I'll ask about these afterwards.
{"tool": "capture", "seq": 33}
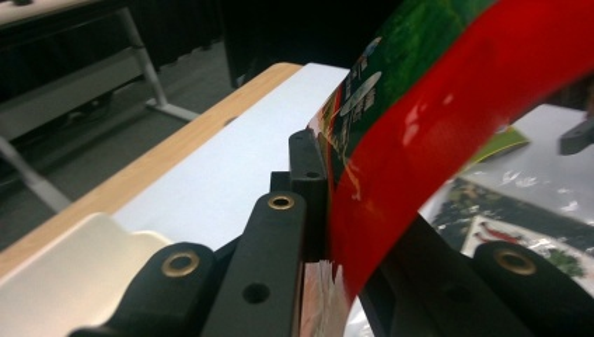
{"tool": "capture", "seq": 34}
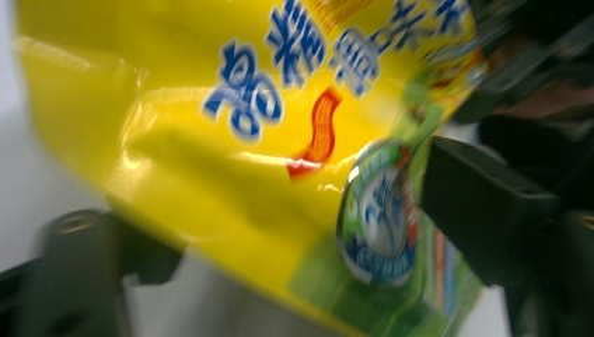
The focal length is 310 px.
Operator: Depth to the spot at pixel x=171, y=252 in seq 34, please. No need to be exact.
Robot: Approximately 7 cm.
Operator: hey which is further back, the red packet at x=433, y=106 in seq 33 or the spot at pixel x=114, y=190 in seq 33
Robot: The spot at pixel x=114, y=190 in seq 33.
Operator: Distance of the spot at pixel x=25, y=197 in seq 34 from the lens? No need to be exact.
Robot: Approximately 11 cm.
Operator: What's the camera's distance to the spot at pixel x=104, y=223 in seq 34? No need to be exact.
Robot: Approximately 7 cm.
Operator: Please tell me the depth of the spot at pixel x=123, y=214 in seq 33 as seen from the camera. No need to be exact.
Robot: Approximately 38 cm.
